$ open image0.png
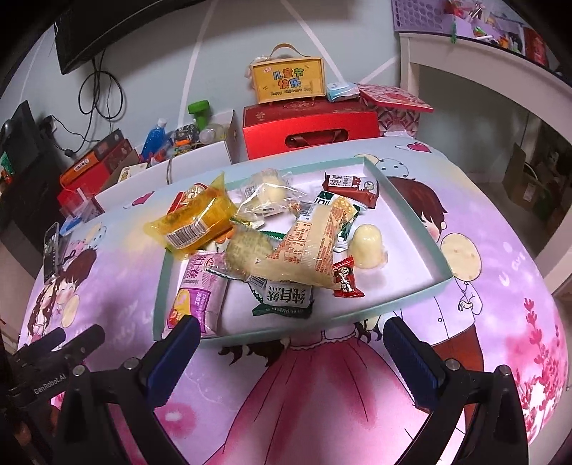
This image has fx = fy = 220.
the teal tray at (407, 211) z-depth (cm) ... 23
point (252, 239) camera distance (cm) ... 22
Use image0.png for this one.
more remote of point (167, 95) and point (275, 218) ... point (167, 95)
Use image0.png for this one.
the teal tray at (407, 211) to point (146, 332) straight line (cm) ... 34
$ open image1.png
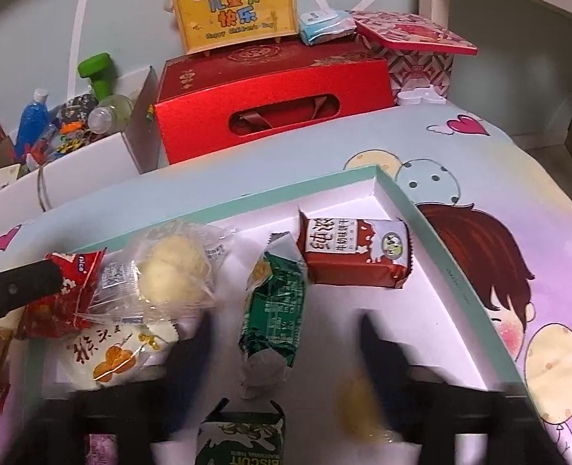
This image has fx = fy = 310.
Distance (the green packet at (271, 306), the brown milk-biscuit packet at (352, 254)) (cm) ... 7
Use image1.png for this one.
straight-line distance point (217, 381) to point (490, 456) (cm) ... 15
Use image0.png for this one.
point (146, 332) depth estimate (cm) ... 20
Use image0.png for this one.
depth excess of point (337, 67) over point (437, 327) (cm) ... 37
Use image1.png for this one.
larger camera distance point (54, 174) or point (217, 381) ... point (54, 174)
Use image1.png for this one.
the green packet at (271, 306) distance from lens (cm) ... 13
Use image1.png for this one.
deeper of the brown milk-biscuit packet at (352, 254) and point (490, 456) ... brown milk-biscuit packet at (352, 254)
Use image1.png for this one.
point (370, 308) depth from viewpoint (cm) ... 18
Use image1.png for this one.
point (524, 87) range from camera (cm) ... 76
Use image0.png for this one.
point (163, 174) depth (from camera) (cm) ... 42
